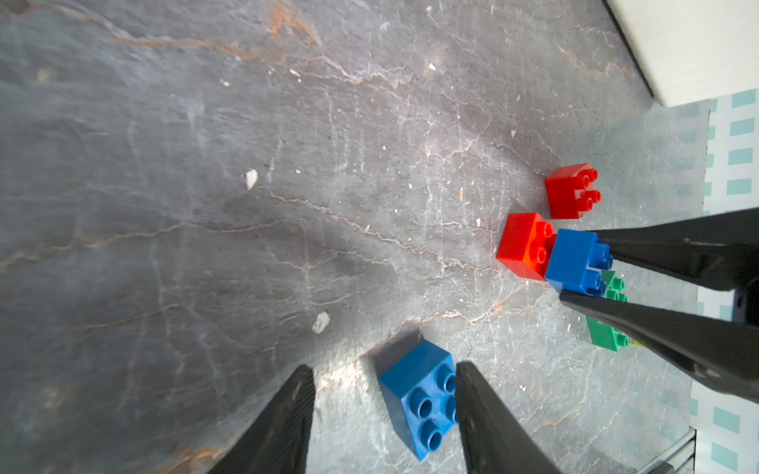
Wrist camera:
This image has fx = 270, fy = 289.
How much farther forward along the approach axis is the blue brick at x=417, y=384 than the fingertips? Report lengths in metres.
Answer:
0.012 m
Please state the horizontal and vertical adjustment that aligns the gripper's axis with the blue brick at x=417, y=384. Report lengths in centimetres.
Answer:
right: 1.5 cm, then down: 2.0 cm
